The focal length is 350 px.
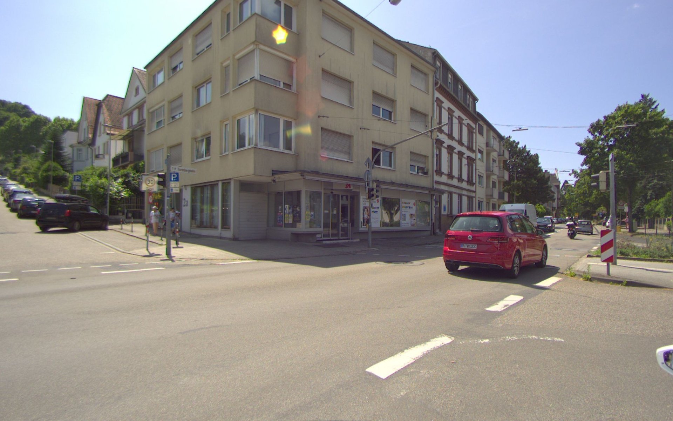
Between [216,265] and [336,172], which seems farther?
[336,172]

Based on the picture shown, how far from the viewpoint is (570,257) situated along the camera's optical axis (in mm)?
11868

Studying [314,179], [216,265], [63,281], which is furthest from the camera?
[314,179]

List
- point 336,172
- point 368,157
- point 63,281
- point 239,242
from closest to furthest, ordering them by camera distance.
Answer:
1. point 63,281
2. point 239,242
3. point 336,172
4. point 368,157

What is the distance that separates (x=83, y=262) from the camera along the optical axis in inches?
392

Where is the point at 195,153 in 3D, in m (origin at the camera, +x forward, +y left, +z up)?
(20.77, 8.63, 3.45)

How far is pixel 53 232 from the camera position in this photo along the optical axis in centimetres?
1786

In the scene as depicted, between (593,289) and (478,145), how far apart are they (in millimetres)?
35303

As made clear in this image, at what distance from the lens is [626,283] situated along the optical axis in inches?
295

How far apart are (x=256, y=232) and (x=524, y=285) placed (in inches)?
547

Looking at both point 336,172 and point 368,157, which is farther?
point 368,157

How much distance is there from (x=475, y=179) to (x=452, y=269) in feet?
105

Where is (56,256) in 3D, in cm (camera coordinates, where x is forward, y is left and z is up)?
(1097, 899, -133)

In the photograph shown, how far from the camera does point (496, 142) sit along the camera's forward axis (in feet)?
158

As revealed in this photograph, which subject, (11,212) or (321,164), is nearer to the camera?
(321,164)

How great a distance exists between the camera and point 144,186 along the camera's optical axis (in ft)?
45.0

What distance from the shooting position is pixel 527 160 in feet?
185

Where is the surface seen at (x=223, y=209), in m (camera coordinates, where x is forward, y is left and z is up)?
(18.29, 6.13, 0.17)

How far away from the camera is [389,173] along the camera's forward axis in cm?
2237

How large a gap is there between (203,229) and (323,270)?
12.9 meters

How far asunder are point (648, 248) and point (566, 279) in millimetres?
7468

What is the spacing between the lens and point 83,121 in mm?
54341

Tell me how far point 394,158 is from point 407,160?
5.43 feet
